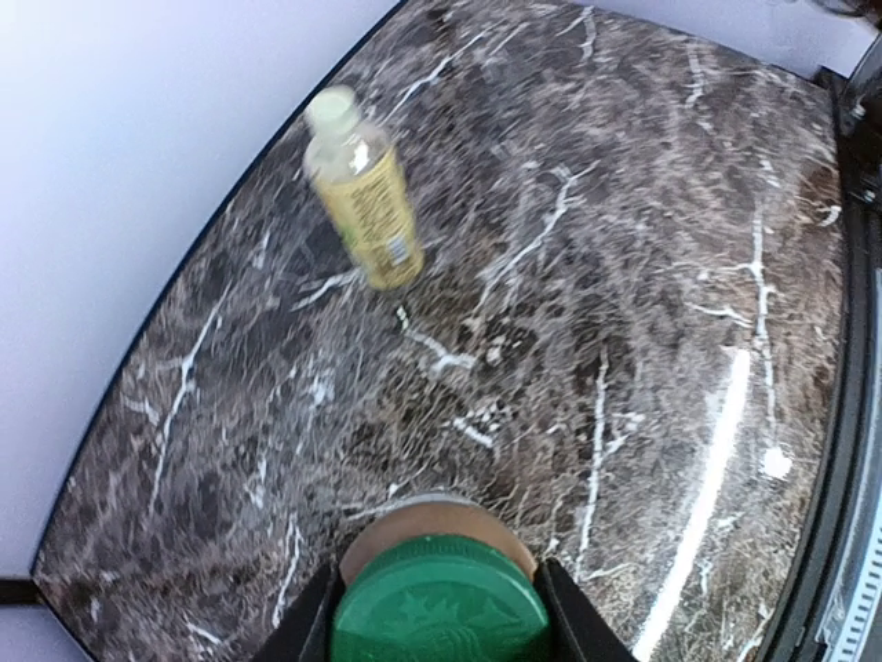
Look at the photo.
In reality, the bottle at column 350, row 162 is 0.060 m wide.
